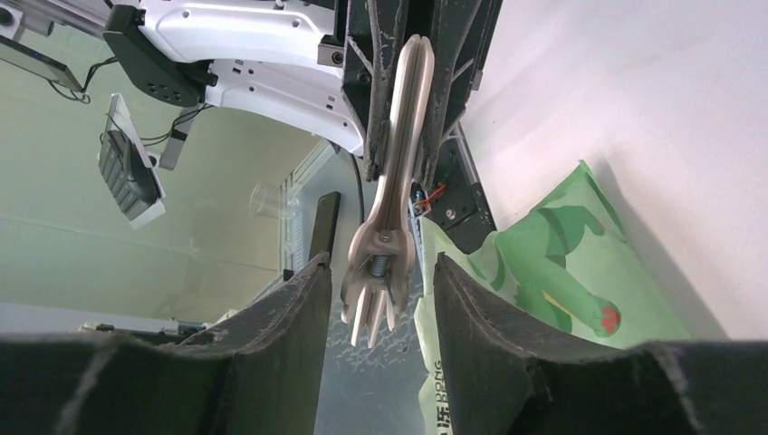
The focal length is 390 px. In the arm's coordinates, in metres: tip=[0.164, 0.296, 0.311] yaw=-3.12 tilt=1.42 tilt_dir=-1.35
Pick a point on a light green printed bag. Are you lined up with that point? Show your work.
Light green printed bag: at (558, 265)
Spot straight below the gripper: (640, 325)
Gap right in the picture: about -0.054 m
Gap up in the picture: about 0.061 m
Picture right, in the arm's axes = (cos(yaw), sin(yaw)) = (cos(-3.12), sin(-3.12)) = (-1.000, -0.022)
Picture up, in the arm's axes = (-sin(yaw), cos(yaw)) = (0.022, -1.000)
Move = gap right * picture right + gap up * picture up = -0.054 * (-1.000, -0.022) + 0.061 * (0.022, -1.000) = (0.055, -0.060) m
Goal = tip + move = (0.164, 0.296) + (0.055, -0.060) = (0.219, 0.236) m
Length of the move = sqrt(0.055^2 + (-0.060)^2) = 0.081 m
Lined up (within 0.02 m)? 0.081 >= 0.02, so no
